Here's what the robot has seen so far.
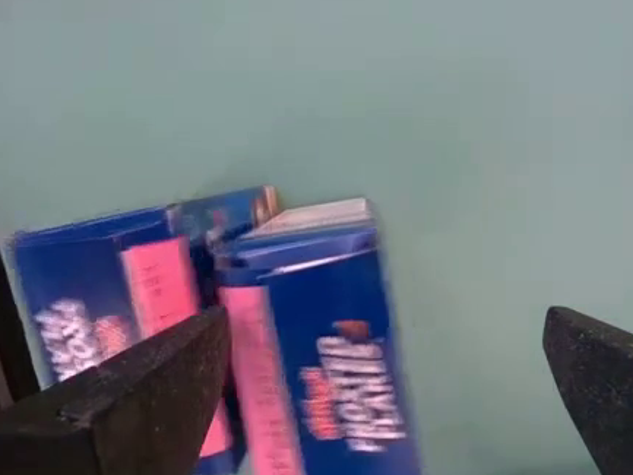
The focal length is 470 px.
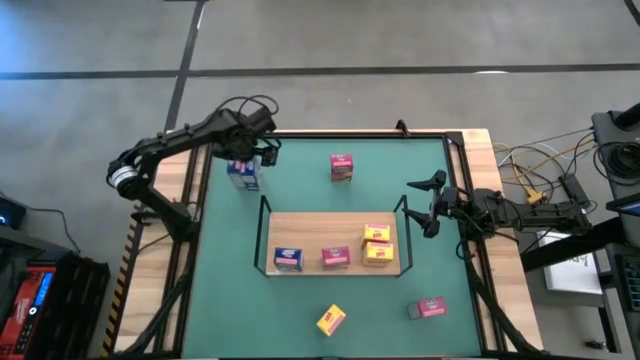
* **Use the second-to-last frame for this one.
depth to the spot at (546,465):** 263 mm
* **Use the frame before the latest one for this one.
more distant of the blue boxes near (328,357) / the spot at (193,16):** The spot at (193,16)
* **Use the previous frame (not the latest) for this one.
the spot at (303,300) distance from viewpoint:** 113 mm
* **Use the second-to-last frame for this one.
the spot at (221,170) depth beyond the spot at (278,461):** 136 mm
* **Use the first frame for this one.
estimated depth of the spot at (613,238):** 243 mm
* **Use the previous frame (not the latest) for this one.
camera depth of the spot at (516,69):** 236 mm
